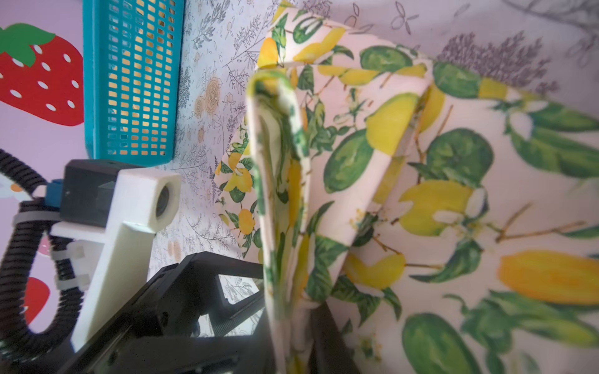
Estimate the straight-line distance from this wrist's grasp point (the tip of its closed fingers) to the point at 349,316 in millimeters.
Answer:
27

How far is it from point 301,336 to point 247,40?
243mm

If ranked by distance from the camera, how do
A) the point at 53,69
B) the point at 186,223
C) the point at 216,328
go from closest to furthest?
the point at 216,328
the point at 186,223
the point at 53,69

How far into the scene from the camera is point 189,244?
0.336 metres

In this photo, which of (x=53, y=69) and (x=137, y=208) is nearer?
(x=137, y=208)

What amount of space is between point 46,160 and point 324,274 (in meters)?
0.680

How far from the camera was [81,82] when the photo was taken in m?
0.489

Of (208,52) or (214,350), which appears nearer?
(214,350)

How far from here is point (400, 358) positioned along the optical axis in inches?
3.34

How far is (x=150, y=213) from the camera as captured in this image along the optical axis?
0.365 feet

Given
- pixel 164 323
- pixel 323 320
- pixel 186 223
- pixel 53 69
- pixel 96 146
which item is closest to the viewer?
pixel 323 320

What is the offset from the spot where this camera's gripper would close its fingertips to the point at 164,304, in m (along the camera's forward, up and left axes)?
(0.032, -0.019, 0.078)

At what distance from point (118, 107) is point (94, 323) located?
28.4cm

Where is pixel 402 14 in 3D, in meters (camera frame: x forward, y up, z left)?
(0.116, 0.087, -0.059)

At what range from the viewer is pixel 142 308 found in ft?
0.389

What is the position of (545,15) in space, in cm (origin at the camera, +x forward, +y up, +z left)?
(8.2, 6.1, -9.7)

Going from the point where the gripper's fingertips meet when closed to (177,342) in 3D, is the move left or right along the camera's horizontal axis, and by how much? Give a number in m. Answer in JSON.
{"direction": "left", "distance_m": 0.053}

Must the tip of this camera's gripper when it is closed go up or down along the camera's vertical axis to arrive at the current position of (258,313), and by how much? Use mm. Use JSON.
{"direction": "down", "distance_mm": 70}

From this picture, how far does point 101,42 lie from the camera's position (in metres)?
0.256

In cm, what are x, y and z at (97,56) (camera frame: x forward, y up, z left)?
(25.4, 14.3, 23.9)

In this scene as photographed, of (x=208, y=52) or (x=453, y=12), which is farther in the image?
(x=208, y=52)

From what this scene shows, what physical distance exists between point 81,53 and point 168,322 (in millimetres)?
659

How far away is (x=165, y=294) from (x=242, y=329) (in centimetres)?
11.7

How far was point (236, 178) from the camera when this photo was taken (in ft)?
0.651

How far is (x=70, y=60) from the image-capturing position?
474mm

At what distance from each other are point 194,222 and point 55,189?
8.42 inches

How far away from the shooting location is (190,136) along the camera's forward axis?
325 millimetres
